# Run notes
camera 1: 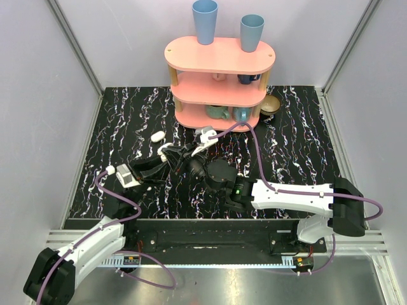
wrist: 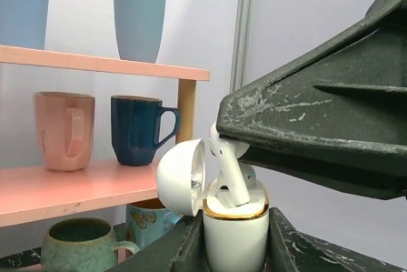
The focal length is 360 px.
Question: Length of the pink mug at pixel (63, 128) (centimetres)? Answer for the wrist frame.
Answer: 11.4 cm.

